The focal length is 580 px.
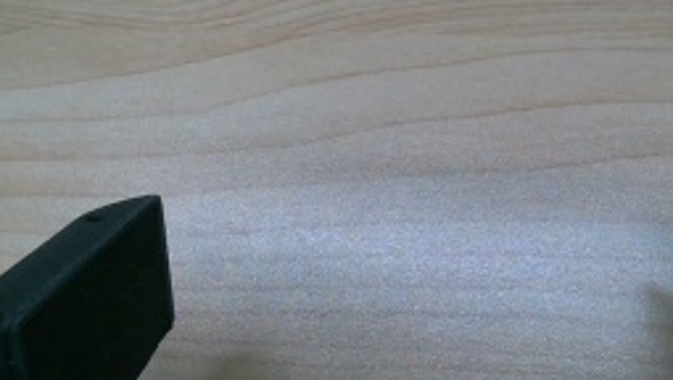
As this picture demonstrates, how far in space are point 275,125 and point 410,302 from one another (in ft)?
0.144

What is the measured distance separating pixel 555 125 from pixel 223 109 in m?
0.064

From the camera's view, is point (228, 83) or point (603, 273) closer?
point (603, 273)

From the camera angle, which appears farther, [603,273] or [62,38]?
[62,38]

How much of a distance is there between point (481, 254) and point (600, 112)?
0.036m

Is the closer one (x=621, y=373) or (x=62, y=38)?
(x=621, y=373)

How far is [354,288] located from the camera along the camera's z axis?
9.3 centimetres

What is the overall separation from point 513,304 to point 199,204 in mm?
57

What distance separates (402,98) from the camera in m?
0.110

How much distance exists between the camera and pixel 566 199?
0.307 ft

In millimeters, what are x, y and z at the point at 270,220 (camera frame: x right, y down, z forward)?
(-11, 5, 102)

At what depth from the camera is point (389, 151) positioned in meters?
0.105

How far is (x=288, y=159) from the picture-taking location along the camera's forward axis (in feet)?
0.353

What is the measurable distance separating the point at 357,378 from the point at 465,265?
0.080ft

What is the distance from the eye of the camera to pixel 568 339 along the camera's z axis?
83 mm

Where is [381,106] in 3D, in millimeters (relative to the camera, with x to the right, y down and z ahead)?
(9, -16, 110)

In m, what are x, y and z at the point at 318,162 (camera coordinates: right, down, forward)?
(-0.003, -0.005, 0.106)

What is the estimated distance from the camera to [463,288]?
3.52 inches

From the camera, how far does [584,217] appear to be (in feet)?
0.300

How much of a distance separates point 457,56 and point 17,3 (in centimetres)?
10.9

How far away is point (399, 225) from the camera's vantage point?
3.81 inches
